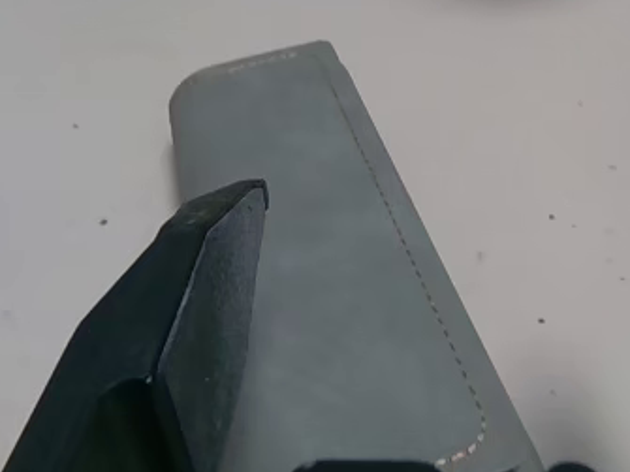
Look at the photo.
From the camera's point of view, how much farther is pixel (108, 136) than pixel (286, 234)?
3.4 inches
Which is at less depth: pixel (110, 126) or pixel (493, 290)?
Pixel (493, 290)
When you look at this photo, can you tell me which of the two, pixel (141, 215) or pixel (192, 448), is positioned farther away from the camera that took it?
Pixel (141, 215)
